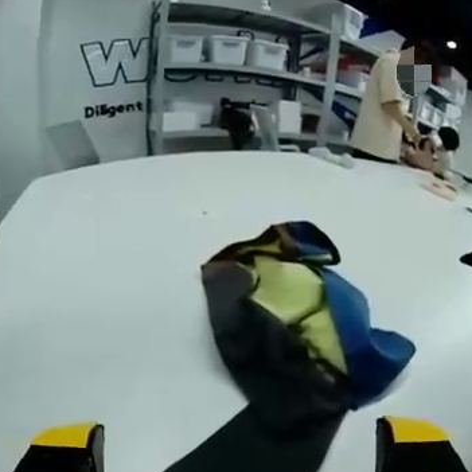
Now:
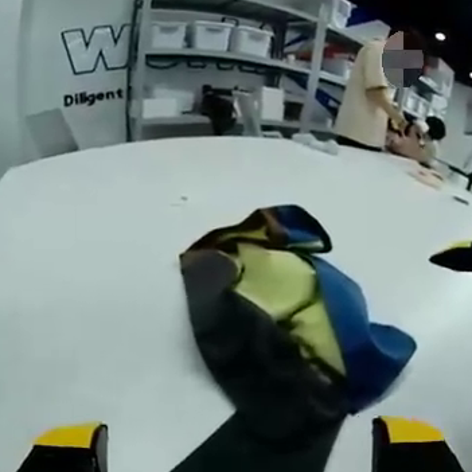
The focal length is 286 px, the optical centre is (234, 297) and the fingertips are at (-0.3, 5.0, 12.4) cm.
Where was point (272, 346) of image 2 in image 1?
[283, 347]
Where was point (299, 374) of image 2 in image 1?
[304, 372]
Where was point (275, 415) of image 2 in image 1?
[283, 408]
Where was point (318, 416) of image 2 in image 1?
[320, 410]
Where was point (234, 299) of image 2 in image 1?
[250, 305]
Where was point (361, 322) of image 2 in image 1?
[362, 327]
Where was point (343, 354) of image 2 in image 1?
[345, 355]
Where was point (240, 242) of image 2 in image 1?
[256, 255]
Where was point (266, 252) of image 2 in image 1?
[280, 263]
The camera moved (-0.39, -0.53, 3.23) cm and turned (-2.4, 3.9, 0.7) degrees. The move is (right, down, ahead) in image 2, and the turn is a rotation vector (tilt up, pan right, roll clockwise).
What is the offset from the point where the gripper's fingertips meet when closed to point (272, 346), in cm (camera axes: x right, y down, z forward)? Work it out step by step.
Match in image 1: (283, 347)
Lens distortion: small
With the camera's turn undone = (283, 347) rotated by (2.4, -3.9, -0.7) degrees = (263, 334)
Disparity in y = 334 - 346 = -12 px
Pixels from centre = 334 - 297 = 37 px
Depth = (focal length * move down - pixels from centre * move ahead) / disparity = (286 * (-0.53) - 37 * 3.23) / (-12) = (-151.58 - 119.51) / (-12) = -271.09 / (-12) = 22.6 cm
Right of the camera = (x - centre x) * depth / focal length = (272 - 234) * 22.6 / 286 = 3.0 cm
Down from the camera = (y - centre y) * depth / focal length = (346 - 297) * 22.6 / 286 = 3.9 cm
Offset = (right, down, depth) - fingertips = (3.0, 3.9, 22.6) - (-0.3, 5.0, 12.4) = (3.3, -1.1, 10.2) cm
Between the fingers? no
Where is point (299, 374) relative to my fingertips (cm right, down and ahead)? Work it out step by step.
Match in image 1: (304, 372)
Lens distortion: small
With the camera's turn undone = (304, 372) rotated by (2.4, -3.9, -0.7) degrees = (284, 358)
Disparity in y = 358 - 374 = -16 px
Pixels from centre = 358 - 297 = 61 px
Depth = (focal length * move down - pixels from centre * move ahead) / disparity = (286 * (-0.53) - 61 * 3.23) / (-16) = (-151.58 - 197.03) / (-16) = -348.61 / (-16) = 21.8 cm
Right of the camera: about 5.2 cm
Down from the camera: about 6.2 cm
Offset = (right, down, depth) - fingertips = (5.2, 6.2, 21.8) - (-0.3, 5.0, 12.4) = (5.5, 1.2, 9.4) cm
Between the fingers? no
